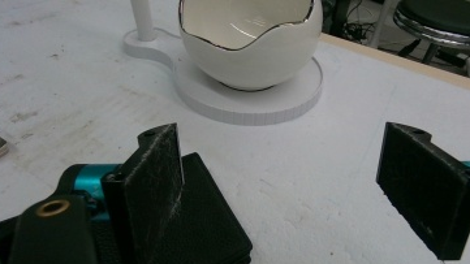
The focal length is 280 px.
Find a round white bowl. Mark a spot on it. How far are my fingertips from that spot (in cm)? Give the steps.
Where the fingertips would meet: at (280, 172), depth ≈ 11.2 cm
Round white bowl: at (274, 40), depth ≈ 22.3 cm
Ahead = object depth − fingertip depth = 22.3 − 11.2 = 11.1 cm
Right of the fingertips ≈ 0.4 cm
Down from the fingertips ≈ -9.7 cm
Straight-line distance = √(ahead² + right² + down²) = √(11.1² + 0.4² + (-9.7)²) = 14.7 cm
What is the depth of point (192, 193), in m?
0.196
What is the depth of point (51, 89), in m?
0.293
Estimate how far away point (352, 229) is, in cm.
20.3
